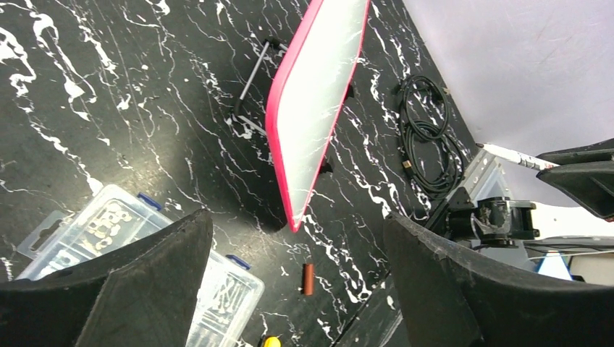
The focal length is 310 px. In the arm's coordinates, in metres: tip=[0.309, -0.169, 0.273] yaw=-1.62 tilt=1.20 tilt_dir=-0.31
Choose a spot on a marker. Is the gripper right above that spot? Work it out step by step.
Marker: pixel (518, 158)
Going straight down, the gripper lands at: (175, 236)
Offset right in the picture ≈ 0.210 m
Offset up in the picture ≈ 0.059 m
Picture right, in the arm's axes = (cos(yaw), sin(yaw)) = (cos(-1.62), sin(-1.62)) = (-0.049, -0.999)
Picture up, in the arm's axes = (-sin(yaw), cos(yaw)) = (0.999, -0.049)
Move = offset right × picture right + offset up × picture up = 0.210 × (-0.049, -0.999) + 0.059 × (0.999, -0.049) = (0.049, -0.213) m
Goal = tip + move = (0.309, -0.169) + (0.049, -0.213) = (0.358, -0.382) m
Length of the move = √(0.049² + (-0.213)²) = 0.219 m
Lined up (within 0.02 m)? 0.219 ≥ 0.02, so no
